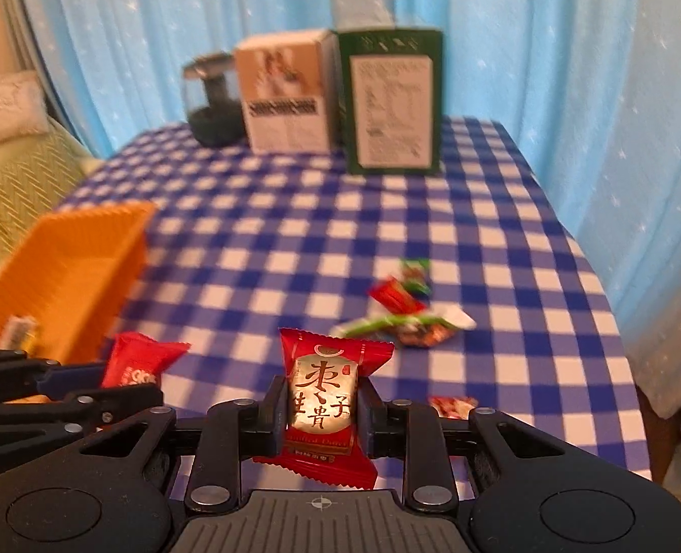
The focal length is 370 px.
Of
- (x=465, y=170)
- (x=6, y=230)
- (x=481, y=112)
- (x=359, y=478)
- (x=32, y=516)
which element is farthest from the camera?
(x=6, y=230)

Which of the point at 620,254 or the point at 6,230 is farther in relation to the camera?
the point at 6,230

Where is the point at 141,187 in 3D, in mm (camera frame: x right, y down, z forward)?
(-325, -151, 552)

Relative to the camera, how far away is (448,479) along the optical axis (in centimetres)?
6.1

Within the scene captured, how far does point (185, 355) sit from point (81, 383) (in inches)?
6.02

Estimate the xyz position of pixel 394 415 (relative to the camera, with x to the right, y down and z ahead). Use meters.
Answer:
(0.015, 0.037, 0.097)

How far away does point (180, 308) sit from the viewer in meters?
0.359

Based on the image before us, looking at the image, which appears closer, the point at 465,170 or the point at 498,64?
the point at 465,170

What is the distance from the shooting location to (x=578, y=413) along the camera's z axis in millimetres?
247

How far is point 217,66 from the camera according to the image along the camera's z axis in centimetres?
55.1

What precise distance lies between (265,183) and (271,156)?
0.084 metres

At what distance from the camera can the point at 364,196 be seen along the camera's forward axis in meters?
0.469

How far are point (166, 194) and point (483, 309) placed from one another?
18.32 inches

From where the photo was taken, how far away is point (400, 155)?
48.1 cm

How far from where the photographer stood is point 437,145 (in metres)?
0.466

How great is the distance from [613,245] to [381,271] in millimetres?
685

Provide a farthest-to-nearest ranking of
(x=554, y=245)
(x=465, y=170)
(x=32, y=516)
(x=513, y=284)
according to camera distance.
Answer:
1. (x=465, y=170)
2. (x=554, y=245)
3. (x=513, y=284)
4. (x=32, y=516)

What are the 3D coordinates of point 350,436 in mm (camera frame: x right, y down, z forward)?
(4, 54, 120)

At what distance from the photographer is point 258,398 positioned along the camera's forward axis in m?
0.285

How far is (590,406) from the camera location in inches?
9.82

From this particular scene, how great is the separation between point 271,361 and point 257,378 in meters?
0.019

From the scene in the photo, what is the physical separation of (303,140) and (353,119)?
0.137m
